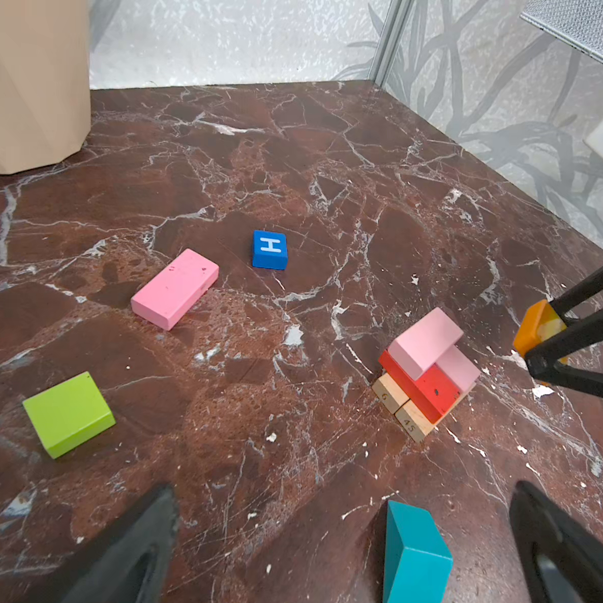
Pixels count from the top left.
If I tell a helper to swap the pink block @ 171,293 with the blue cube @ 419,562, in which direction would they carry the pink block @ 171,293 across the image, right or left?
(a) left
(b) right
b
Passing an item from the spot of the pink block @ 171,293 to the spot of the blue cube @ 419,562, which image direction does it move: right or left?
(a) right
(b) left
a
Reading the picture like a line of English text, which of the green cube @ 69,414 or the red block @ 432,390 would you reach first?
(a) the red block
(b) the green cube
b
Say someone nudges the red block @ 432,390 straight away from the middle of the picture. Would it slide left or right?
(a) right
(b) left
a
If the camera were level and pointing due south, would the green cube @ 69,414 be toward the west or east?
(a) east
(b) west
a
